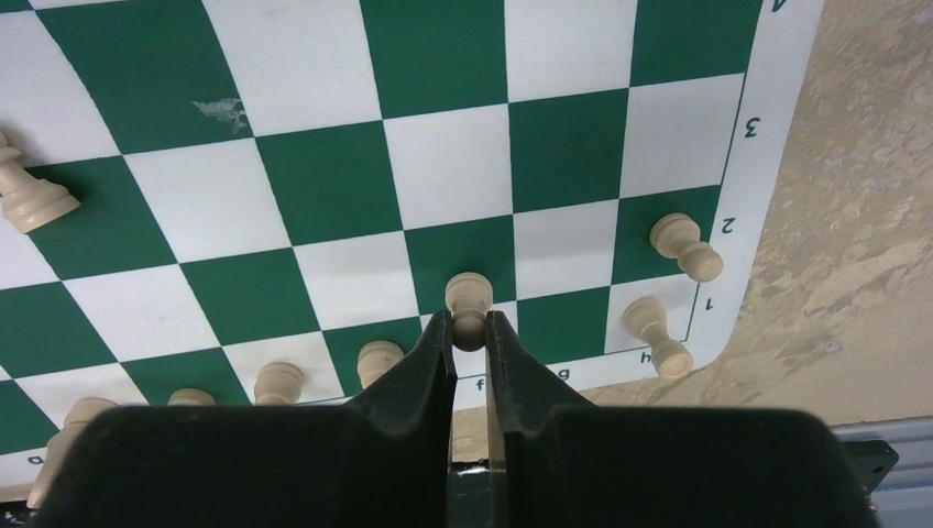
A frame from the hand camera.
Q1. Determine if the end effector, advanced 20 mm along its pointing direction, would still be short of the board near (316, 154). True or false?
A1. True.

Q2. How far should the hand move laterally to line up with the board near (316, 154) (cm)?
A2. Roughly 4.5 cm to the left.

